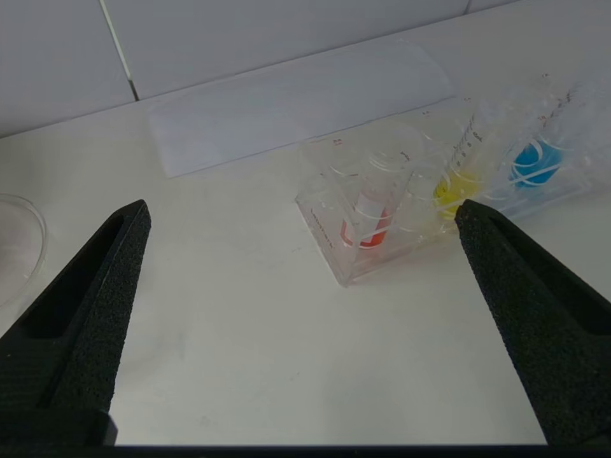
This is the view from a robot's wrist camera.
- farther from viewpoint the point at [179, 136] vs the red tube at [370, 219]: The point at [179, 136]
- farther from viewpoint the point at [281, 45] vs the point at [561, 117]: The point at [281, 45]
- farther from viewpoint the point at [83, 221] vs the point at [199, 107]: The point at [199, 107]
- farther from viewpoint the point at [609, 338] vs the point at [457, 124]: The point at [457, 124]
